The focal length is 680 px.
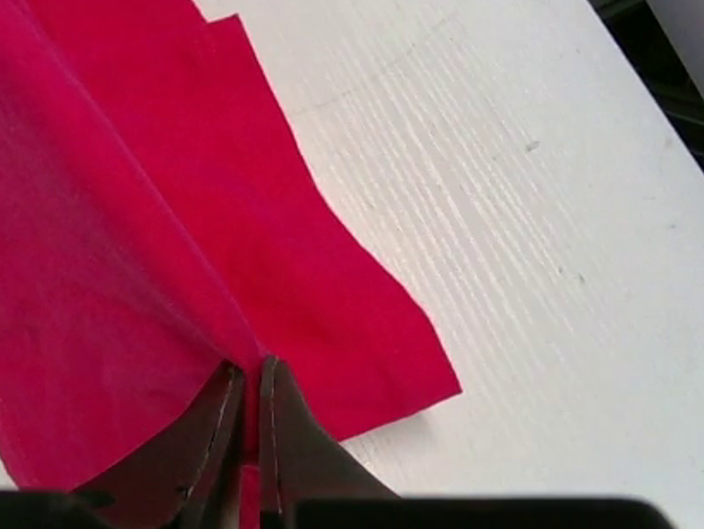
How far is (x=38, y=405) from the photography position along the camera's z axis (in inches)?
9.50

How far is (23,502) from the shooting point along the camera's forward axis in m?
0.03

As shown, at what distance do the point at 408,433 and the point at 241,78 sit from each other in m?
0.16

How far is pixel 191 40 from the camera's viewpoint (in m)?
0.29

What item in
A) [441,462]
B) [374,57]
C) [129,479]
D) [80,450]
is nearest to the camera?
[129,479]

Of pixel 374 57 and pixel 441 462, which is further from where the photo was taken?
pixel 374 57

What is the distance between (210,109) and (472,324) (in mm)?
143

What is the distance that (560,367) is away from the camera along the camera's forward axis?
295 millimetres

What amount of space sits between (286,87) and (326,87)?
0.02 metres

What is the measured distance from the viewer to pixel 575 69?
0.34 meters

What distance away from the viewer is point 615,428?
29.3 cm

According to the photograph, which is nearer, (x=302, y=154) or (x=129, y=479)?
(x=129, y=479)

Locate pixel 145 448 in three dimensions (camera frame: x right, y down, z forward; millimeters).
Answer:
(-29, 26, 90)

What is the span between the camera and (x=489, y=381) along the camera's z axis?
0.29 meters

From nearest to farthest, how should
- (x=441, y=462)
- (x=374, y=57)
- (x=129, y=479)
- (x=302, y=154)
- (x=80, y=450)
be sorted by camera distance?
(x=129, y=479)
(x=80, y=450)
(x=441, y=462)
(x=302, y=154)
(x=374, y=57)

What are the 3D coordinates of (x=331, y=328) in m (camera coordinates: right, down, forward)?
(-0.008, 0.023, 0.243)

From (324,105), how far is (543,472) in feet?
0.60

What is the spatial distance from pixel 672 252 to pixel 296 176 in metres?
0.17

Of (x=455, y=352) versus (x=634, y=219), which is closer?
(x=455, y=352)

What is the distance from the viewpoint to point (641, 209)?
323mm

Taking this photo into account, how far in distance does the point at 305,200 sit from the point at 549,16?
0.521 feet

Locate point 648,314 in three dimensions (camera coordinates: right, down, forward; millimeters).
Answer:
(130, 23, 310)

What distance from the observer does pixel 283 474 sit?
0.08 metres
